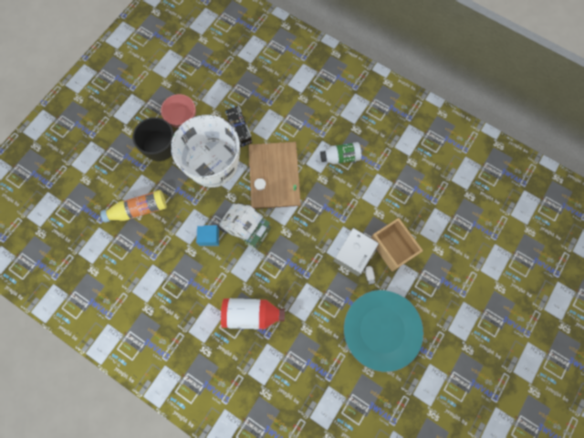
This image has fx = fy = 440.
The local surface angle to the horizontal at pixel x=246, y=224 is 37 deg.
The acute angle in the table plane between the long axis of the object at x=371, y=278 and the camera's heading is 11 deg.
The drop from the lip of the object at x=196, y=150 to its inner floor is 0.112 meters.
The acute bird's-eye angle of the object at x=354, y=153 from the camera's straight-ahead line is 80 deg.
